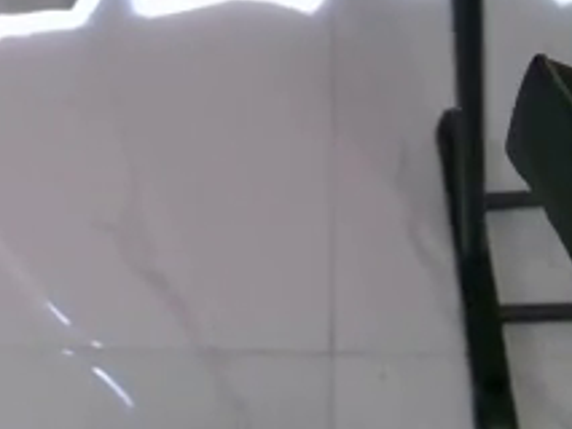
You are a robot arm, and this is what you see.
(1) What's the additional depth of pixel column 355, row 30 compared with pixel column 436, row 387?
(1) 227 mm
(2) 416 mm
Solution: 1
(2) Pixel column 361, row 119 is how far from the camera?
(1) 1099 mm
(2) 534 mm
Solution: 1
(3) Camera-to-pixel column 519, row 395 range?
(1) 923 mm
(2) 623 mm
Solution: 1
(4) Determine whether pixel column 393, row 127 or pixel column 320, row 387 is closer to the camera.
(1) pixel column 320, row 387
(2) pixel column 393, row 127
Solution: 1
